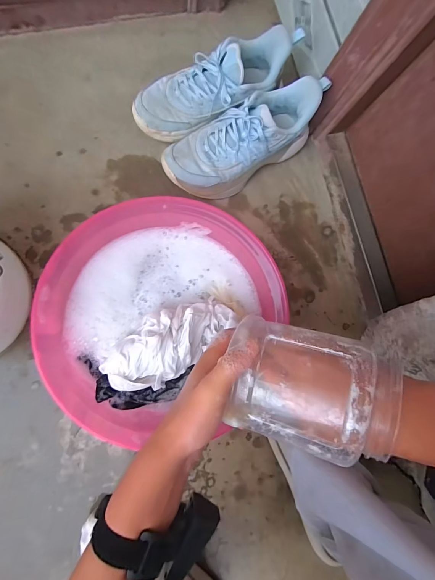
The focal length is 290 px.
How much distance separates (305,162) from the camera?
1.896ft

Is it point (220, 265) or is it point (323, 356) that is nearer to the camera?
point (323, 356)

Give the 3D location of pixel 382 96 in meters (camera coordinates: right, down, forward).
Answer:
(0.255, -0.298, 0.452)

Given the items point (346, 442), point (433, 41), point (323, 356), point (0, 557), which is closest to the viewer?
point (346, 442)

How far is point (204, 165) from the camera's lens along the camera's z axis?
0.491 m

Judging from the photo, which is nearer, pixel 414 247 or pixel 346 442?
pixel 346 442

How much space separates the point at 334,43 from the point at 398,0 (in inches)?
5.20

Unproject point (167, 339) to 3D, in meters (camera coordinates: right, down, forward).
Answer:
(-0.068, 0.067, 0.398)

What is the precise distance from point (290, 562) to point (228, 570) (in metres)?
0.112

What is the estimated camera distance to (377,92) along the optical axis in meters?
0.455

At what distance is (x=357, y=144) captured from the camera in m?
0.517

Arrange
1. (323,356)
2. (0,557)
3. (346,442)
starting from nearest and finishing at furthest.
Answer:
(346,442)
(323,356)
(0,557)

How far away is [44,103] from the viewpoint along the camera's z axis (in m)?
0.499

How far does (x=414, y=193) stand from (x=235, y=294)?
31.3 centimetres

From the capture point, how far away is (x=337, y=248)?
57.4cm

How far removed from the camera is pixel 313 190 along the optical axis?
1.896 ft

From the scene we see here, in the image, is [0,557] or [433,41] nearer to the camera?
[433,41]

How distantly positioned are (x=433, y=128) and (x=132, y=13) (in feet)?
1.788

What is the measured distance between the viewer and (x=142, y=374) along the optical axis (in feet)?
1.325

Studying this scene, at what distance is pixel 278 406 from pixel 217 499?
1.223 ft

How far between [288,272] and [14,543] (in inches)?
25.00

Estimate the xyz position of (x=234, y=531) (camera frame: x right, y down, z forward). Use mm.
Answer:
(30, 420, 510)

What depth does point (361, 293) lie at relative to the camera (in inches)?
22.51
